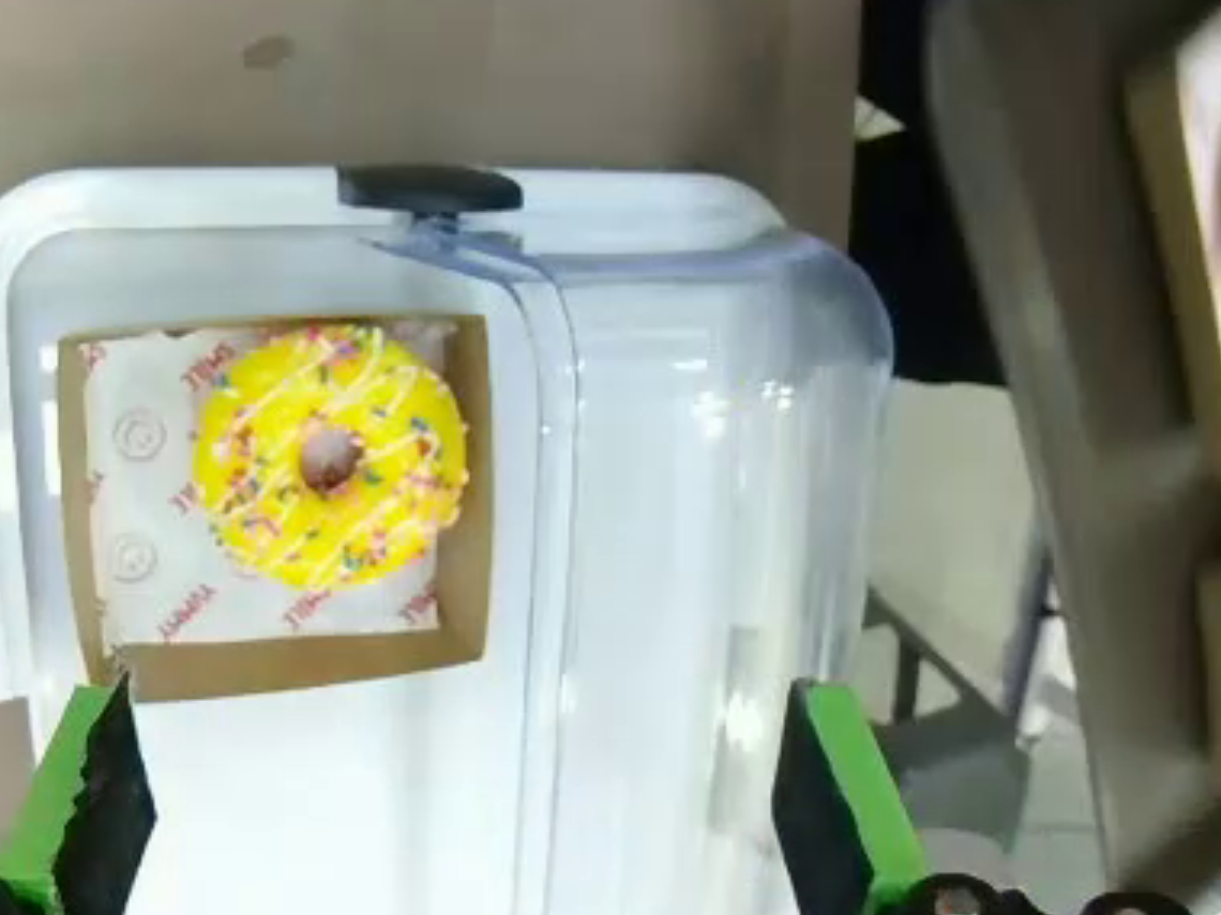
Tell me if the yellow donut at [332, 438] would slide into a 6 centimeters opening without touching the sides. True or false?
false
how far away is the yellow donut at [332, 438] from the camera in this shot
389 millimeters
